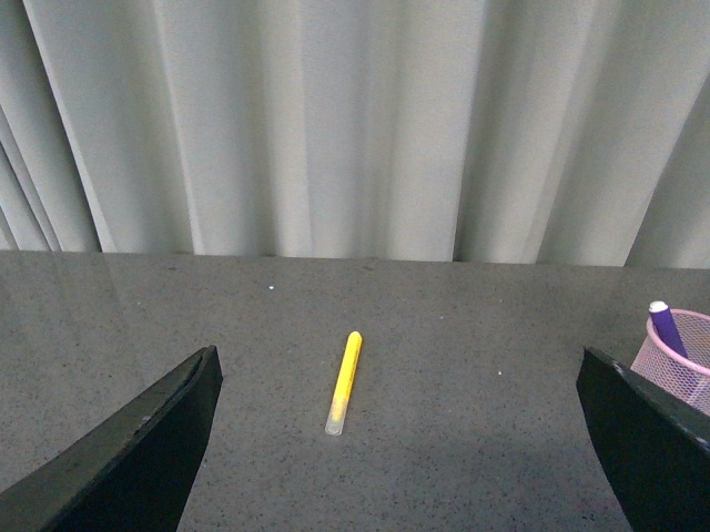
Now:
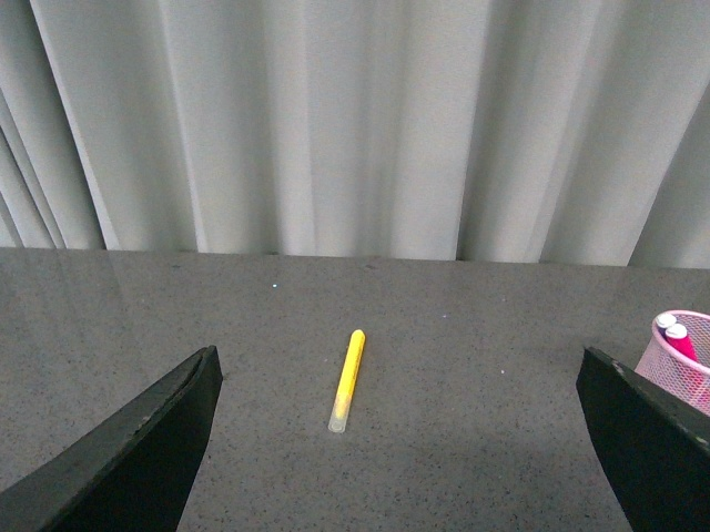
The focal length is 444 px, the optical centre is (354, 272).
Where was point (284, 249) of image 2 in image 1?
[280, 251]
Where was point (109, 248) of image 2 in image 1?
[104, 251]
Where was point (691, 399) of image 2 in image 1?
[689, 399]
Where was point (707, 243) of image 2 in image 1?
[703, 243]
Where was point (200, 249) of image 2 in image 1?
[196, 252]
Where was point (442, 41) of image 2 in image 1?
[437, 42]
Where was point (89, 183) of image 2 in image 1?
[84, 185]
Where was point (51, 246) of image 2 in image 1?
[46, 249]
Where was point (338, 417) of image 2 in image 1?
[335, 419]
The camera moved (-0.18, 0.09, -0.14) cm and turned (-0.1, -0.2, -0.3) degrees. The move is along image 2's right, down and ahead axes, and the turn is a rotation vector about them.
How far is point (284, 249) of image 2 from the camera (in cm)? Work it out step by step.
Match in image 1: (280, 251)
Lens distortion: small
Without the rotation = (280, 251) rotated by (0.1, 0.2, 0.3) degrees = (282, 250)
Disparity in x = 282 - 284 = -2 px, too small to triangulate
Estimated depth ≈ 67.6 cm
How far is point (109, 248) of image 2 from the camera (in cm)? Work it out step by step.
Match in image 1: (104, 251)
Lens distortion: small
Without the rotation = (104, 251) rotated by (0.1, 0.2, 0.3) degrees = (106, 249)
Disparity in x = 106 - 109 = -3 px, too small to triangulate
Estimated depth ≈ 66.1 cm
